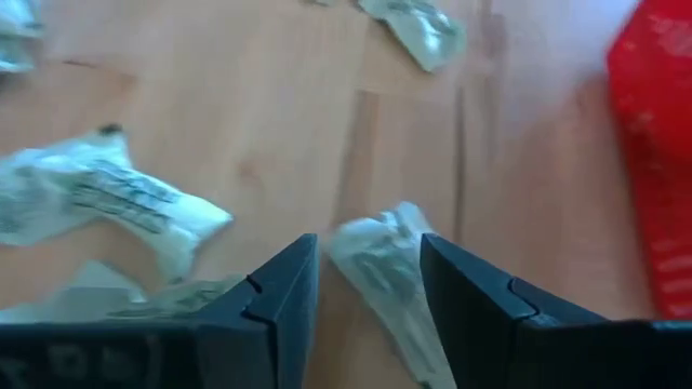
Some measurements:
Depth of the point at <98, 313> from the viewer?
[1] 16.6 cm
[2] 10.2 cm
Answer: [2]
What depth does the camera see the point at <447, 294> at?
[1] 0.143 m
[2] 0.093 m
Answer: [2]
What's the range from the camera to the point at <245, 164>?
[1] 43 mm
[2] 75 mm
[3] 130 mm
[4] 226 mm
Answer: [3]
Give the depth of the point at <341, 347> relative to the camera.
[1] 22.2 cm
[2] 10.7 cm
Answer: [2]
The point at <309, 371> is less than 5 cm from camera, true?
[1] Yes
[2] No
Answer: [2]
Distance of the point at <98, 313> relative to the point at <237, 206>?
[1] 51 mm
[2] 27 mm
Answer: [1]
